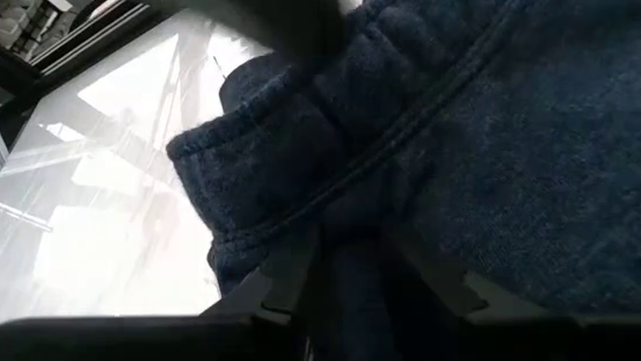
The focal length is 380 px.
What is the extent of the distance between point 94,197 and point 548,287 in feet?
0.79

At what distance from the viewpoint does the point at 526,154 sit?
3.97 inches

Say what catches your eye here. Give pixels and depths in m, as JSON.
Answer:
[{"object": "navy garment", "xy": [541, 137], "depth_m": 0.101}]

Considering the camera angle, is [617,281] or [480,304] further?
[617,281]

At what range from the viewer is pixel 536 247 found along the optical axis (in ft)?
0.31

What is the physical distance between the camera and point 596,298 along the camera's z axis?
0.09 meters

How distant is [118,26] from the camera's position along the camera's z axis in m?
0.35

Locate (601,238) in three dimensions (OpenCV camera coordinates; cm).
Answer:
(6.6, 1.4, 8.9)

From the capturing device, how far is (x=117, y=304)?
17.2cm

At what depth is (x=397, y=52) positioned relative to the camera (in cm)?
10.7

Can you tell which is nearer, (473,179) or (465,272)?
(465,272)

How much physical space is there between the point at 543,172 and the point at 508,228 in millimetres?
17

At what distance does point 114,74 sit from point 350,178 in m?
0.30

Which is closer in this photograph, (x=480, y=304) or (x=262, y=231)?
(x=480, y=304)

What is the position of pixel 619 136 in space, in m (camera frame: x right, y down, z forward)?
(0.074, -0.011, 0.094)

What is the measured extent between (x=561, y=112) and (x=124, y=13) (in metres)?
0.42

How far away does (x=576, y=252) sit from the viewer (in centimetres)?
9.0

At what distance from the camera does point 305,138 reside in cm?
10.2
